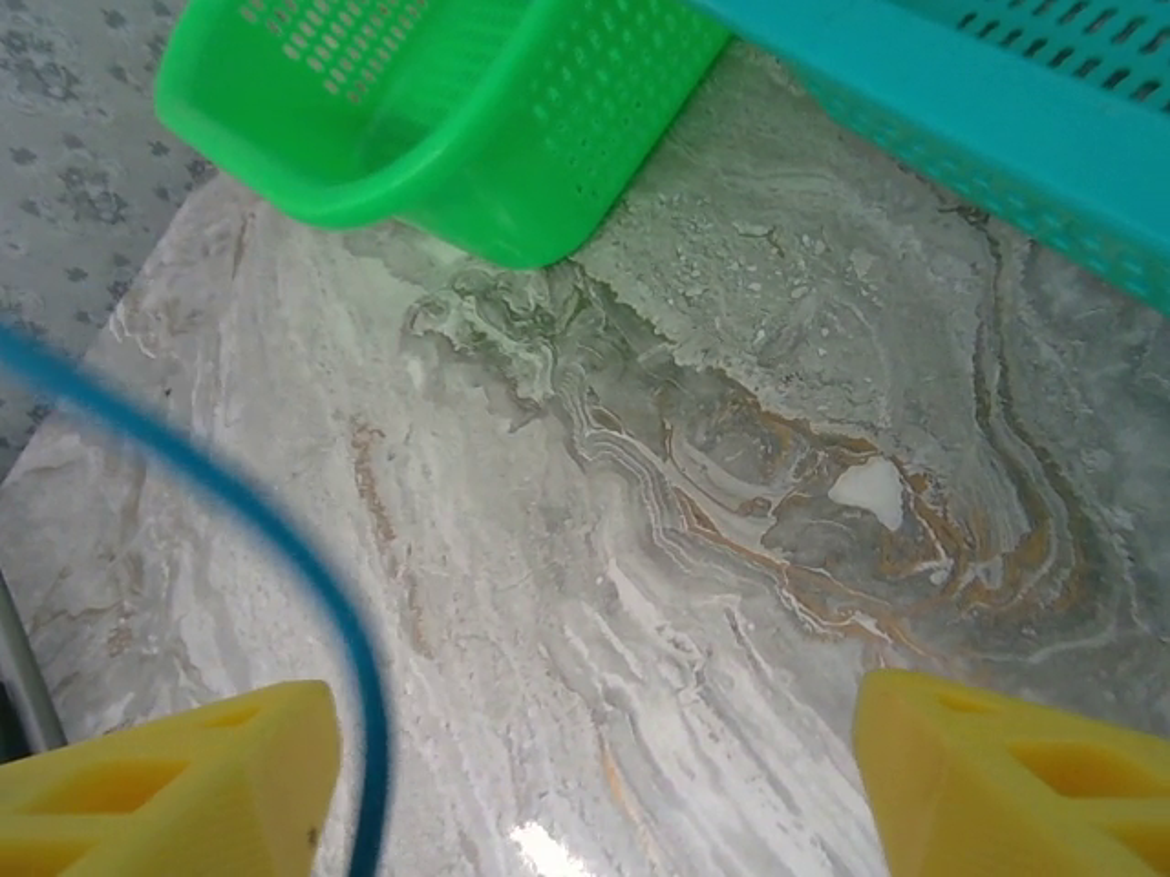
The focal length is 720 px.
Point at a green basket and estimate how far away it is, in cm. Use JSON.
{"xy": [494, 123], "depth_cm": 19.8}
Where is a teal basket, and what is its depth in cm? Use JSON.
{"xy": [1030, 105], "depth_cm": 10.5}
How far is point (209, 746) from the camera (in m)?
0.07
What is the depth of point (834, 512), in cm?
20.4
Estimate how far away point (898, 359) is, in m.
0.21
